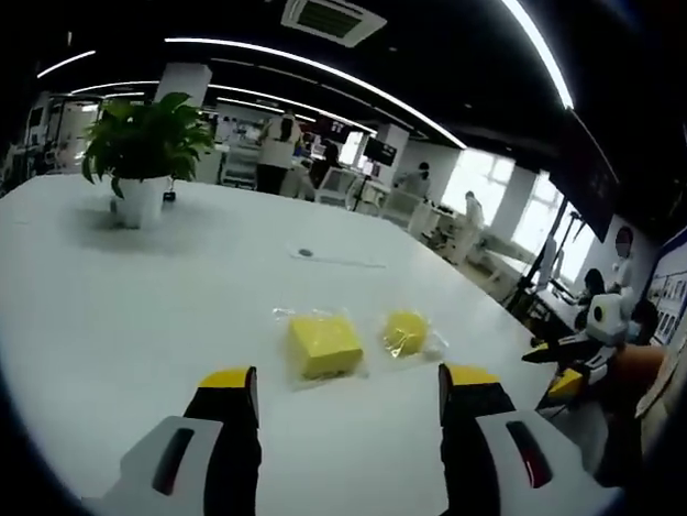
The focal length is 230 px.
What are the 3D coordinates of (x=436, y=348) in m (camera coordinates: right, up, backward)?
(0.186, -0.180, -0.413)

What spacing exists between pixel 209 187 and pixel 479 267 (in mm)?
4916

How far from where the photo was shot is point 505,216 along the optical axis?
13.638 ft

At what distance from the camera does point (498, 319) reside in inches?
24.54

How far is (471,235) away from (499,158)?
2.29 m

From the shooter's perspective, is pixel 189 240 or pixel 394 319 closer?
pixel 394 319

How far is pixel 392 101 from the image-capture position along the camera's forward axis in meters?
4.02

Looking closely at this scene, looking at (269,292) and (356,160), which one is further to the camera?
(356,160)

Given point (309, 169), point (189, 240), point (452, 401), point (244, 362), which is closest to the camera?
point (452, 401)

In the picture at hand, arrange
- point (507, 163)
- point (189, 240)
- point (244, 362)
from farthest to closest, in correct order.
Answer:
1. point (507, 163)
2. point (189, 240)
3. point (244, 362)

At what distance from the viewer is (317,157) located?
328.2 cm

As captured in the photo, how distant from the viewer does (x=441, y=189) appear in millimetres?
5676

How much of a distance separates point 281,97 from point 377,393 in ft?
22.24

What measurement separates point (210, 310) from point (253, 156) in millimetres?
2921

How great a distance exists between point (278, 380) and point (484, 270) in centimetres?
501.1

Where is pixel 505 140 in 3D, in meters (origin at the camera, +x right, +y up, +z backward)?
(3.299, 2.436, -3.472)

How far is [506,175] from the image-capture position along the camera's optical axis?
412.8 cm

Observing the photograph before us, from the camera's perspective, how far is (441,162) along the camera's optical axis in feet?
18.66

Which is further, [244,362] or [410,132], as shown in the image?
[410,132]

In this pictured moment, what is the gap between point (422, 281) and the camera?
70.8 centimetres

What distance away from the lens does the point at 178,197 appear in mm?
666

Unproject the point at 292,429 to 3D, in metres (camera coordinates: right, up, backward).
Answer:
(-0.056, -0.186, -0.199)

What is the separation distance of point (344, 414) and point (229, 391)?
8.64 inches
